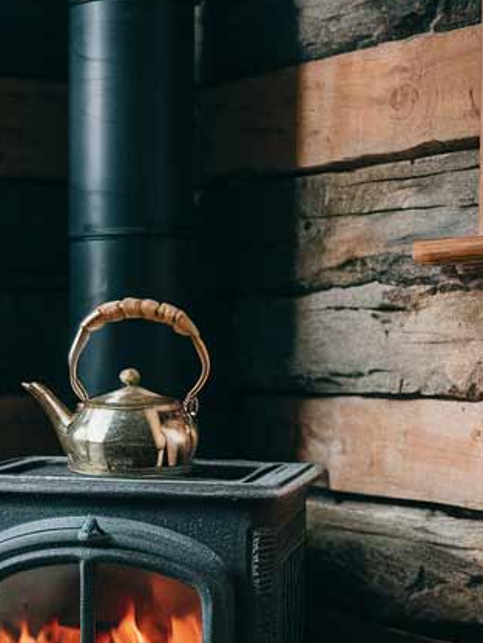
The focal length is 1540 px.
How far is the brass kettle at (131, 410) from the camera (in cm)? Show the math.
Edges: (22, 383), (207, 383)
True size ≈ 28.1 cm
Apparent size = 207 - 22 = 185 px
Depth = focal length · true size / apparent size = 1540 · 28.1 / 185 = 233.9 cm
